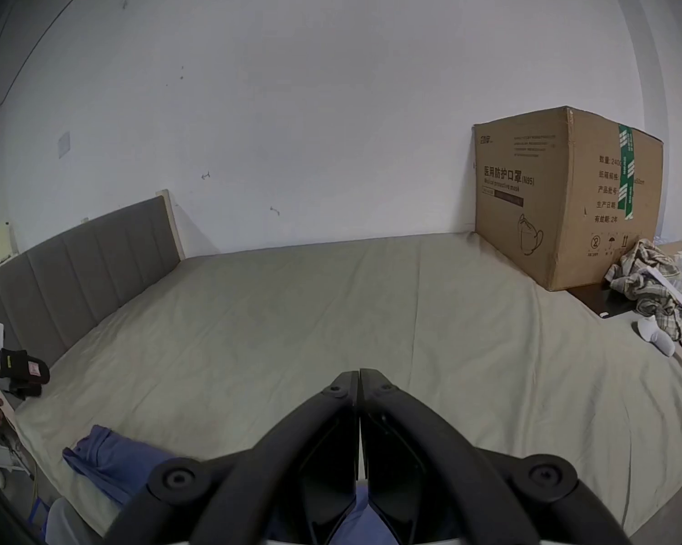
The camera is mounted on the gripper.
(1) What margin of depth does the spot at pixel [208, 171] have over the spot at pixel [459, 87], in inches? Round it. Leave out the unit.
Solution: 10
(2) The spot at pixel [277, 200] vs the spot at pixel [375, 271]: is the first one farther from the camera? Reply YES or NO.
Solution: YES
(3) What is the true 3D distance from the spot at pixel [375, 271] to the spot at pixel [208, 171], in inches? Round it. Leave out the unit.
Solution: 36
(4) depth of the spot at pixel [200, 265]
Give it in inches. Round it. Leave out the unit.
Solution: 43
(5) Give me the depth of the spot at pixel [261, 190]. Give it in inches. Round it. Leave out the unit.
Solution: 43
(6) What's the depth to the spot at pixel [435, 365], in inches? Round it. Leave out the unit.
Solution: 16
